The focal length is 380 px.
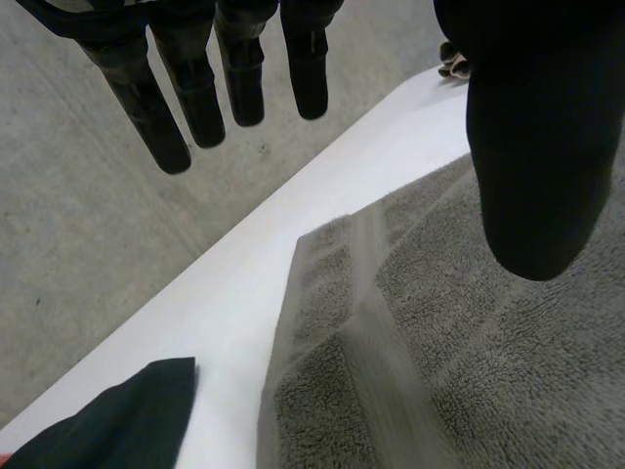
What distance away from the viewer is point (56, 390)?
0.49 m

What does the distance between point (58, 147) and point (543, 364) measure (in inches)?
23.27

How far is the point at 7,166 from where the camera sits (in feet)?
1.58

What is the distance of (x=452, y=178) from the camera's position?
36.4 cm

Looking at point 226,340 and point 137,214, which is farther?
point 137,214

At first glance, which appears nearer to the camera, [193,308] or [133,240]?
[193,308]

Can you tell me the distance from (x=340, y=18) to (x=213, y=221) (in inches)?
20.12

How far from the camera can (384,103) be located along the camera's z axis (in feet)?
2.74

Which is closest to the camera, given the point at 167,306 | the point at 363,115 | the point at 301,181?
the point at 167,306

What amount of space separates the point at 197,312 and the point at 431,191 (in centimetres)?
29.0

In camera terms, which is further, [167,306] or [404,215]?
[167,306]

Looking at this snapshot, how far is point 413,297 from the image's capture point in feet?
0.84

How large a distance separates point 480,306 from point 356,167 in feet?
1.24

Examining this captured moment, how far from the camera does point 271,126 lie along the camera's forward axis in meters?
0.71

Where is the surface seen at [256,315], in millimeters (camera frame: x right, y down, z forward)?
(-54, 73, 362)

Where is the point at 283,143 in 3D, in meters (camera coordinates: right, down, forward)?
(-0.056, -0.179, 0.727)

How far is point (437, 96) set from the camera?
0.64 metres

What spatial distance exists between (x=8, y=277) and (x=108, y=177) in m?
0.18

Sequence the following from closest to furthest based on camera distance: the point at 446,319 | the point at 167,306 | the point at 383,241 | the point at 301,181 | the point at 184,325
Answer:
1. the point at 446,319
2. the point at 383,241
3. the point at 184,325
4. the point at 167,306
5. the point at 301,181

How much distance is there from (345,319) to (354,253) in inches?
3.54

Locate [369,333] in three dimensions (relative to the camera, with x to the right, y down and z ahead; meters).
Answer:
(0.037, 0.063, 0.251)

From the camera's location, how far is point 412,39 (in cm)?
93.0

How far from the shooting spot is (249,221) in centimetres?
64.7
